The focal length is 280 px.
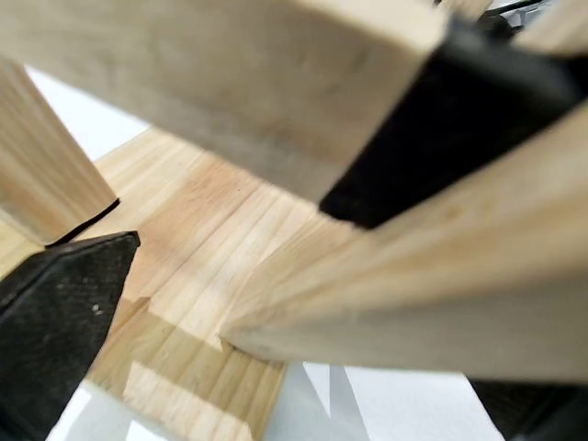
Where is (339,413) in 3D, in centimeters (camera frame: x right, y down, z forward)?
(2.9, 11.2, 17.2)

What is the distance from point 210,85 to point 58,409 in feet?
0.268

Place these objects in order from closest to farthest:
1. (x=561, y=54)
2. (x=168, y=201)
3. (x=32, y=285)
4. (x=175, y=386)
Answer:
(x=561, y=54)
(x=32, y=285)
(x=175, y=386)
(x=168, y=201)

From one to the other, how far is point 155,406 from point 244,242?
0.332 ft

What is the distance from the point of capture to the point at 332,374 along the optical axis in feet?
0.608

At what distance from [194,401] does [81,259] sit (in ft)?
0.277

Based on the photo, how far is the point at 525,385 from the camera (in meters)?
0.064

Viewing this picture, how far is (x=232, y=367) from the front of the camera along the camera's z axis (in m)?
0.137

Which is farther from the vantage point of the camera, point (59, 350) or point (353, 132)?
point (59, 350)

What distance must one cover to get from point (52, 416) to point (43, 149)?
114 millimetres

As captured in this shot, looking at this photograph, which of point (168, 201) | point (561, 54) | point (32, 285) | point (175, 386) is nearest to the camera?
point (561, 54)

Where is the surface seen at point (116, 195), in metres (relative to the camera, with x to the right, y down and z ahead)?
(-0.118, -0.025, 0.188)

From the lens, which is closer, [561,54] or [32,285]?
[561,54]

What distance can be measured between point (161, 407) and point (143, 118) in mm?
117

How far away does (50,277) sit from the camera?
0.066m

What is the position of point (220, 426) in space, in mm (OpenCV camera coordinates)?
(-31, 85, 121)

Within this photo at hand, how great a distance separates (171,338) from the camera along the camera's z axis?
136 mm

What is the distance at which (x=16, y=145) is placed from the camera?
0.112 m

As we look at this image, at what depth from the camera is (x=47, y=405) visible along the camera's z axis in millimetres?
63

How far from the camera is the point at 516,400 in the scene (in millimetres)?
66

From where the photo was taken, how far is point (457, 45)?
3.4 centimetres

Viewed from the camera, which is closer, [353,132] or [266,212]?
[353,132]
